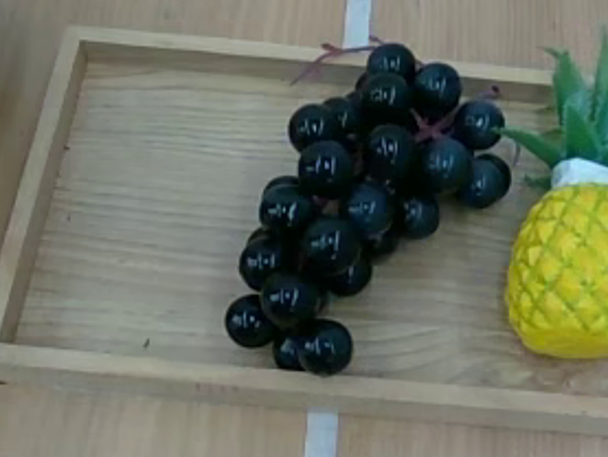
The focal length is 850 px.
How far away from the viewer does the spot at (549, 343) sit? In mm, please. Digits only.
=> 307
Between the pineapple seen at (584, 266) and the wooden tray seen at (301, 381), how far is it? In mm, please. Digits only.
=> 111
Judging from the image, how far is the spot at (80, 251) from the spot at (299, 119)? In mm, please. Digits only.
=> 109
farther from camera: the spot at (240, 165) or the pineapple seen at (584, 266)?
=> spot at (240, 165)
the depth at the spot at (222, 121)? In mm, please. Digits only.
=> 388
